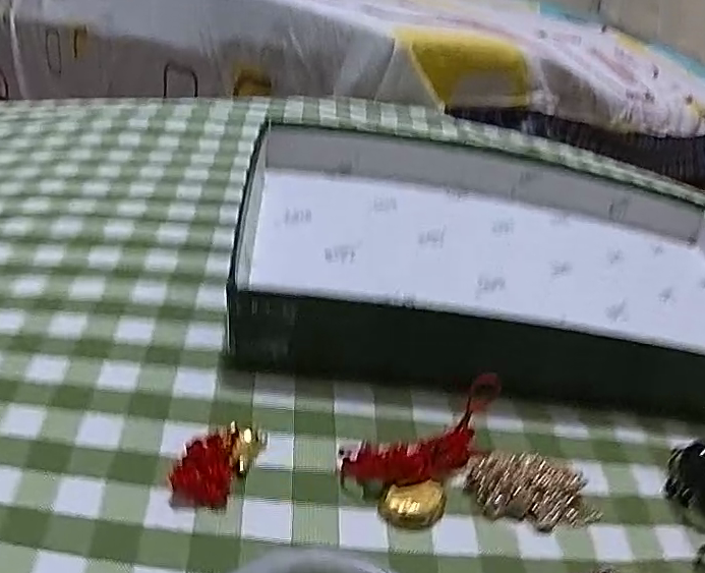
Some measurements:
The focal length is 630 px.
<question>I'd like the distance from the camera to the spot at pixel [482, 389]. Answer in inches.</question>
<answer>9 in</answer>
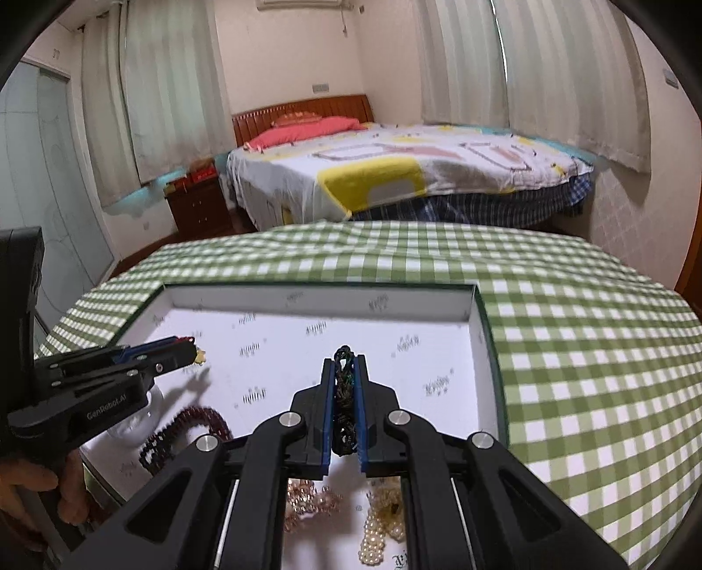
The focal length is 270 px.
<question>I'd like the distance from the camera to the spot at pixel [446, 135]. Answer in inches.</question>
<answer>40 in</answer>
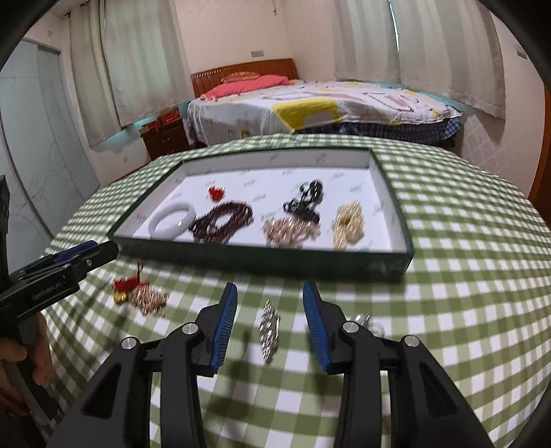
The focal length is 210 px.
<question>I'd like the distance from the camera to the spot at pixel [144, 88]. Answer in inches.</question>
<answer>62 in</answer>
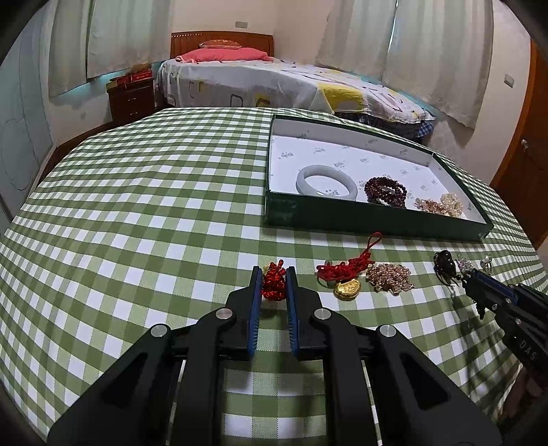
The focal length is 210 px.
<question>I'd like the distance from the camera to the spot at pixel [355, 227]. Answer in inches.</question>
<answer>7 in</answer>
